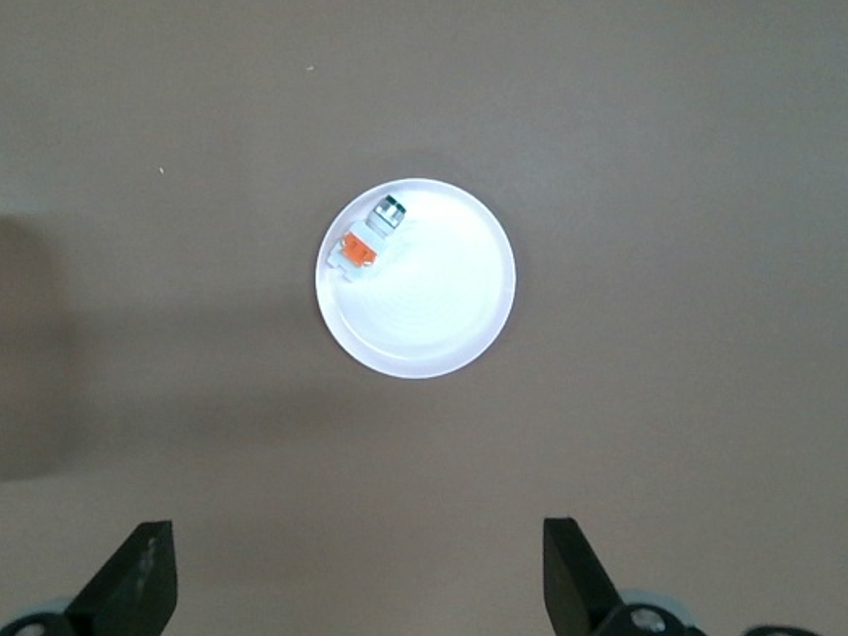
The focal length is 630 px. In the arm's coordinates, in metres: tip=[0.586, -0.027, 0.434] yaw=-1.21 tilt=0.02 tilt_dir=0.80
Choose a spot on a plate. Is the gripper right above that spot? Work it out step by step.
Plate: pixel (431, 305)
Where the gripper would land: (389, 322)
Error right in the image ≈ 0.040 m
Error up in the image ≈ 0.016 m
Image right, in the arm's axes = (cos(yaw), sin(yaw)) = (cos(-1.21), sin(-1.21)) = (0.353, -0.936)
Image up, in the arm's axes = (-sin(yaw), cos(yaw)) = (0.936, 0.353)
Move = error right × image right + error up × image up = 0.040 × (0.353, -0.936) + 0.016 × (0.936, 0.353) = (0.029, -0.032) m
Target = tip + move = (0.586, -0.027) + (0.029, -0.032) = (0.615, -0.059) m
Distance to move = √(0.029² + (-0.032)²) = 0.043 m
Lined up (within 0.02 m)? 0.043 ≥ 0.02, so no
